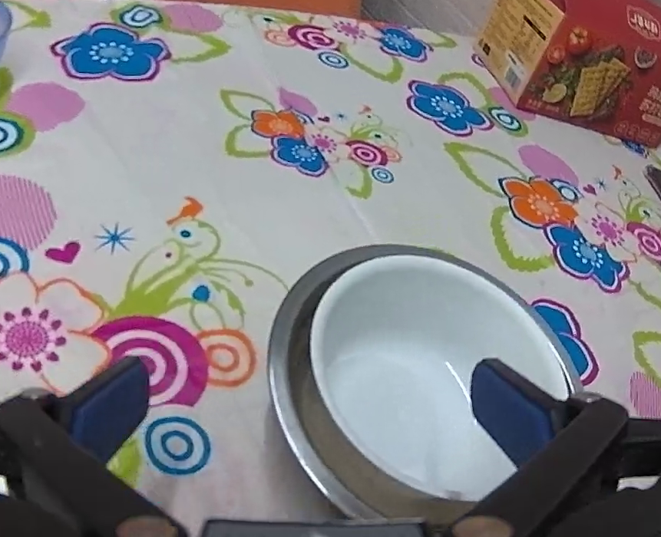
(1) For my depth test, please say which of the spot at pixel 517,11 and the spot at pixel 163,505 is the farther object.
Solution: the spot at pixel 517,11
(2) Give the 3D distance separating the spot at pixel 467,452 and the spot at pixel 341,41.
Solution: 38.9 cm
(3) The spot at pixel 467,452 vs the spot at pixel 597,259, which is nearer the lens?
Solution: the spot at pixel 467,452
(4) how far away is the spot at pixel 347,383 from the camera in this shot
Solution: 25.5 cm
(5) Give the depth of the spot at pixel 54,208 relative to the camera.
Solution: 27.0 cm
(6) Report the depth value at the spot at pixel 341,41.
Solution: 49.9 cm
